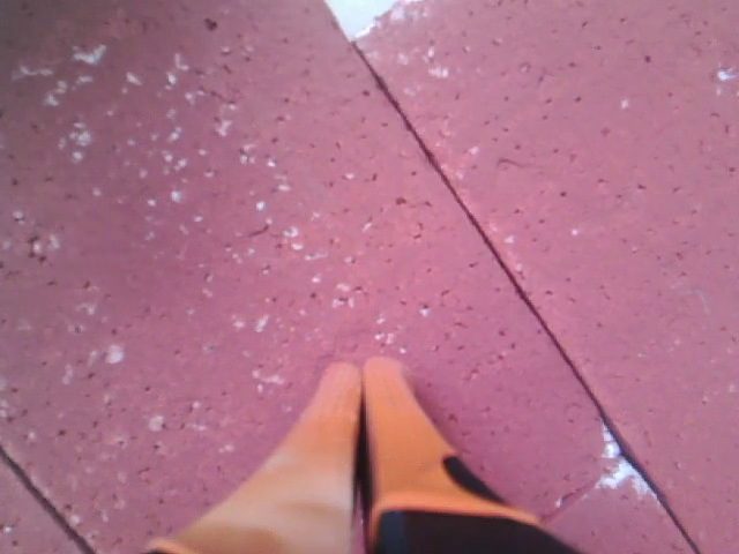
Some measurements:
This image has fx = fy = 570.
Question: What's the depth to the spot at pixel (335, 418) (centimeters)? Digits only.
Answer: 9.0

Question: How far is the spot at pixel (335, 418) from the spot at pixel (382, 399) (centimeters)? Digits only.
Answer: 1.0

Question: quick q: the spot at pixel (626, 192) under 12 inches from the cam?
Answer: yes

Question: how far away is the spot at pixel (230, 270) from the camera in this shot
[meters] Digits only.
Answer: 0.135

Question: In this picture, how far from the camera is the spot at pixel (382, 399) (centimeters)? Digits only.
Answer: 9.6

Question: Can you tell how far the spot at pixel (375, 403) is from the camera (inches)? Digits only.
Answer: 3.8

